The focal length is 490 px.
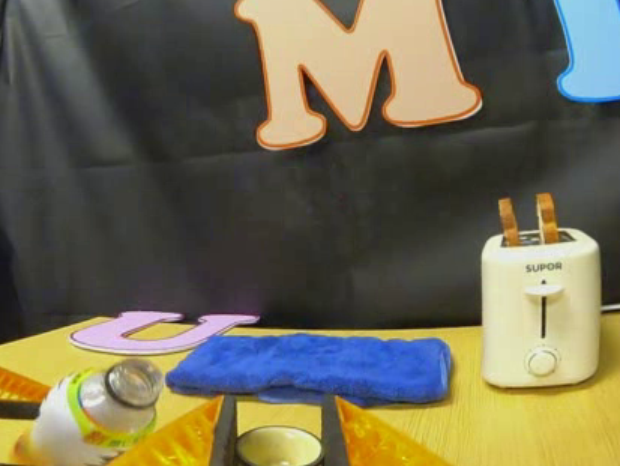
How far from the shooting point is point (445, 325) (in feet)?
2.427

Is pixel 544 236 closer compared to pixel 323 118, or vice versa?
pixel 544 236

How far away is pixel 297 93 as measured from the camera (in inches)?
29.89

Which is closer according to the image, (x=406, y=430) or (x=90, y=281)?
(x=406, y=430)

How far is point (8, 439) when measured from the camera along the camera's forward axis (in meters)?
0.376

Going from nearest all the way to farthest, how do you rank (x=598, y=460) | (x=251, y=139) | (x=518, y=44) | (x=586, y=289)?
(x=598, y=460) < (x=586, y=289) < (x=518, y=44) < (x=251, y=139)

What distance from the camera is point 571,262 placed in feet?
1.331

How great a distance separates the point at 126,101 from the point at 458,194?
0.669 metres

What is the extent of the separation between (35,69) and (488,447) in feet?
4.052

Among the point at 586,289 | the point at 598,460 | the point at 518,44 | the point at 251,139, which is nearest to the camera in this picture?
the point at 598,460

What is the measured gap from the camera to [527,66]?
62.5 cm

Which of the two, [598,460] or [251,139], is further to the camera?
[251,139]

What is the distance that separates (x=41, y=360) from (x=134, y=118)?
548mm

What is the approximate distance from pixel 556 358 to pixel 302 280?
0.482 metres

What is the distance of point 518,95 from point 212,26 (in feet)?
1.852

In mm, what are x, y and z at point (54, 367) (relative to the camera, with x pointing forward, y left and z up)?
(623, 375, -236)

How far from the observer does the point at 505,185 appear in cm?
66.3

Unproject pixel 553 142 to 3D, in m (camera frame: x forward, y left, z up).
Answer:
(0.622, -0.353, 0.141)

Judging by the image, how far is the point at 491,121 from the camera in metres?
0.656

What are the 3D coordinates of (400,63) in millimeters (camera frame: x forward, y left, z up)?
(695, -143, 294)

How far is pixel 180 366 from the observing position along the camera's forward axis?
54.7cm

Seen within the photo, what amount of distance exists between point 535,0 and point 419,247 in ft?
1.578

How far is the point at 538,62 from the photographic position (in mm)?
618
